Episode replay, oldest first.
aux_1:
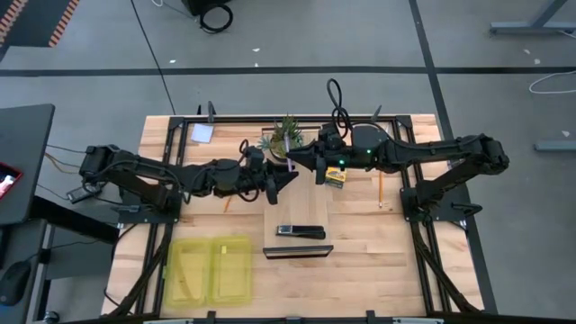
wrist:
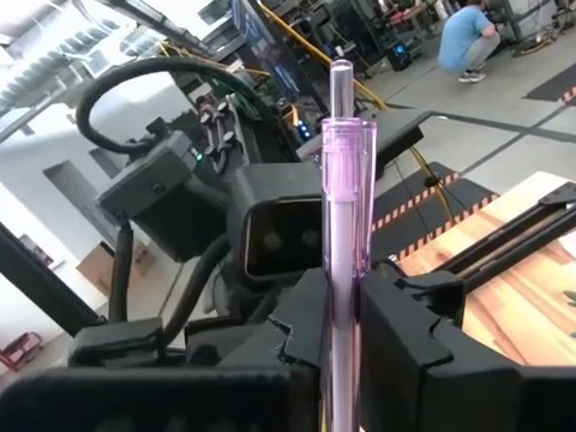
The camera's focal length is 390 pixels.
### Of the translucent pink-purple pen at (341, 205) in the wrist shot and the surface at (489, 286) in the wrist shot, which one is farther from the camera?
surface at (489, 286) in the wrist shot

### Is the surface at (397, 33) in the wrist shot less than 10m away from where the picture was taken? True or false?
True

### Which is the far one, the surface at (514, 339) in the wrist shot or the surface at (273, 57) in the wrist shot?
surface at (273, 57) in the wrist shot

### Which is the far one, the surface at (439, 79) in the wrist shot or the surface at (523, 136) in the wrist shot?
surface at (439, 79) in the wrist shot

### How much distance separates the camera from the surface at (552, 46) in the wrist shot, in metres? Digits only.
3.62

